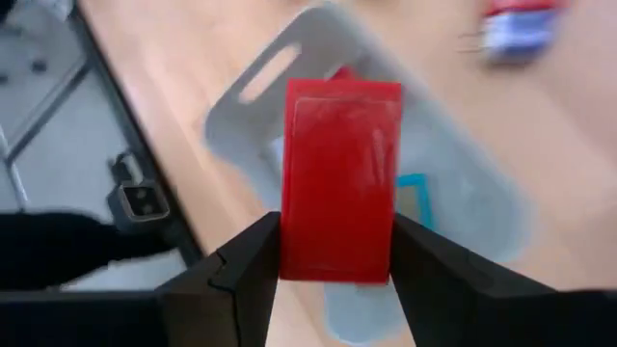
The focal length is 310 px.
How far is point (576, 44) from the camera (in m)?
0.21
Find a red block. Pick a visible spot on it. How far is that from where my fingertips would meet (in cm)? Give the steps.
Where the fingertips would meet: pixel (337, 225), depth ≈ 10.9 cm
Red block: pixel (341, 111), depth ≈ 8.8 cm
Ahead = object depth − fingertip depth = 8.8 − 10.9 = -2.1 cm
Right of the fingertips ≈ -0.1 cm
Down from the fingertips ≈ -3.5 cm
Total distance = √(ahead² + right² + down²) = √((-2.1)² + (-0.1)² + (-3.5)²) = 4.1 cm
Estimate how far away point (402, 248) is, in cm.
8.9
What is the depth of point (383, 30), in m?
0.27
